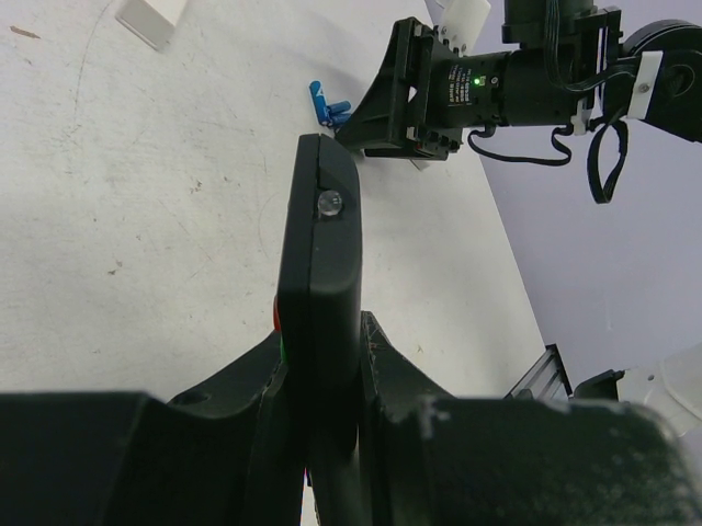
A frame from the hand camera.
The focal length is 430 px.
Is pixel x=221, y=191 nearer the camera than pixel x=493, y=263, or is it the reverse?

Pixel x=221, y=191.

distance from camera to pixel x=693, y=306?

65.3 cm.

Checking: how far is pixel x=91, y=277 from my camera right now?

21.0 cm.

Camera-to-pixel x=177, y=138 range?

27.5 cm.

Camera-to-pixel x=241, y=140 range?

31.9 cm.

What depth does the camera see pixel x=188, y=335 at?

24.1 cm.

